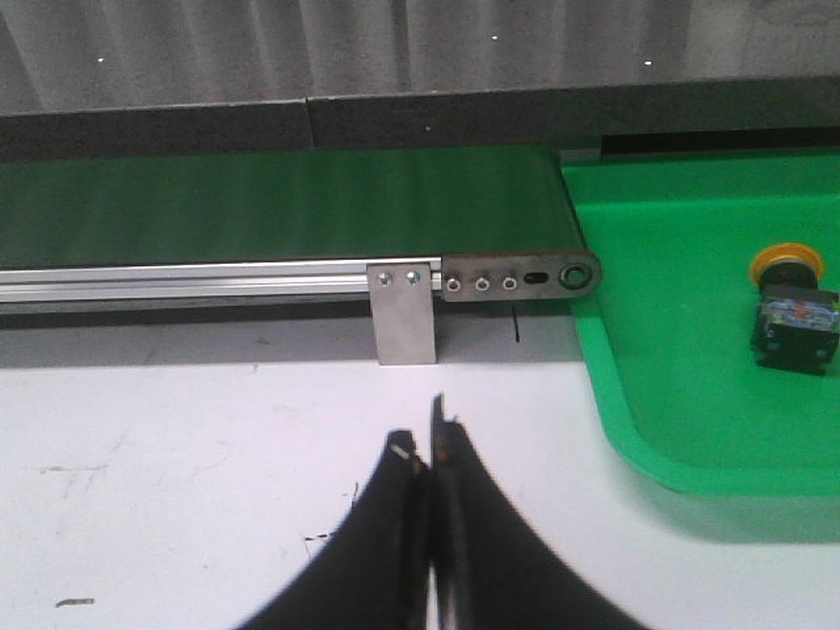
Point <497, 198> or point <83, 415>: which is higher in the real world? point <497, 198>
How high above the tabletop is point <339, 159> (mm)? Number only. 70
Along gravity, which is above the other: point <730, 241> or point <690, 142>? point <690, 142>
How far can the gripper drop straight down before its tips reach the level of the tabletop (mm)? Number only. 149
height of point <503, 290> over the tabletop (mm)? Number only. 51
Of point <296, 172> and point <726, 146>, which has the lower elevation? point <726, 146>
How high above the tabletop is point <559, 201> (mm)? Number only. 68
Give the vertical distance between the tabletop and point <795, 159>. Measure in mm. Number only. 28
